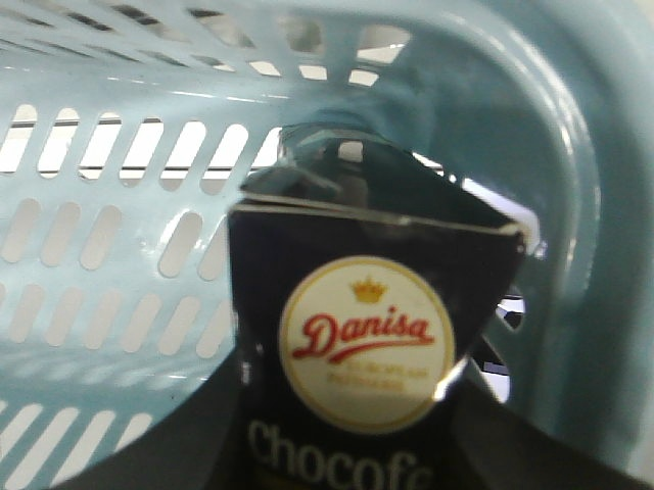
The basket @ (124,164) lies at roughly 205 millimeters from the camera.
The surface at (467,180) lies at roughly 144 millimeters from the camera.
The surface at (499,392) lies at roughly 129 millimeters from the camera.
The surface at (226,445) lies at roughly 68 millimeters from the camera.
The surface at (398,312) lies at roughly 67 millimeters from the camera.
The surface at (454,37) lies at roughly 88 millimeters from the camera.
